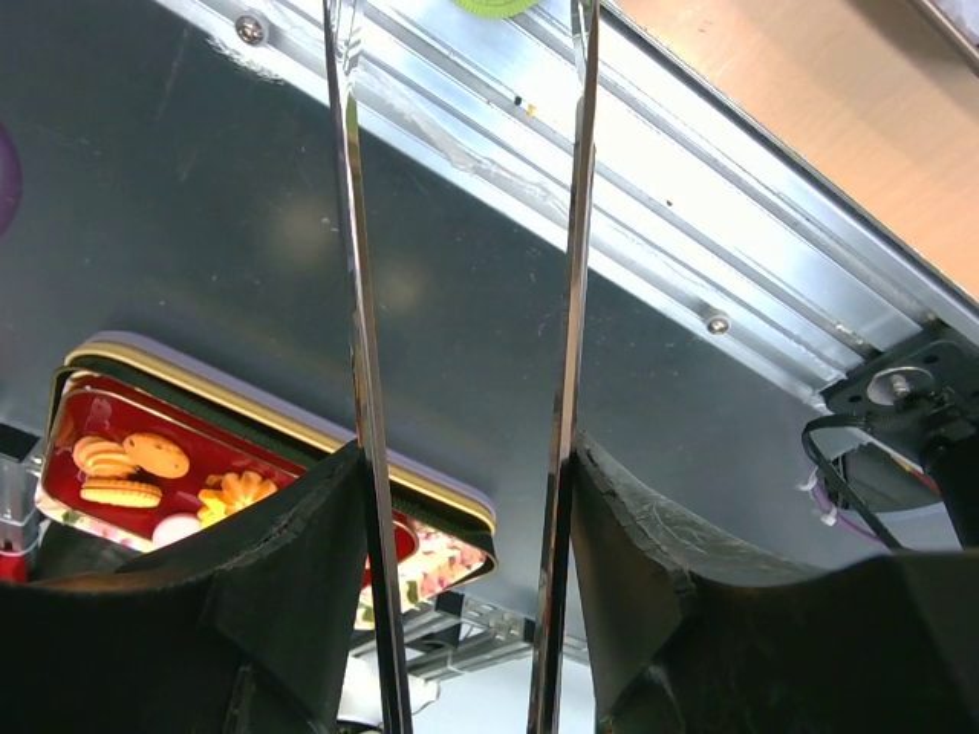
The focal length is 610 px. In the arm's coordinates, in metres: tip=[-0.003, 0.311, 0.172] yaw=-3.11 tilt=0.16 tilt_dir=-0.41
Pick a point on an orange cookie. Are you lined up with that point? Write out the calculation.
Orange cookie: at (155, 451)
Spot straight below the gripper: (531, 160)
Error right in the image ~ -0.234 m
Error up in the image ~ -0.193 m
Image right, in the arm's axes = (cos(yaw), sin(yaw)) = (cos(-3.11), sin(-3.11)) = (-1.000, -0.032)
Image up, in the arm's axes = (-sin(yaw), cos(yaw)) = (0.032, -1.000)
Move = error right * image right + error up * image up = -0.234 * (-1.000, -0.032) + (-0.193) * (0.032, -1.000) = (0.228, 0.200) m
Goal = tip + move = (-0.003, 0.311) + (0.228, 0.200) = (0.225, 0.511) m
Distance to move = sqrt(0.228**2 + 0.200**2) = 0.303 m
Lined up (within 0.02 m)? 0.303 >= 0.02, so no
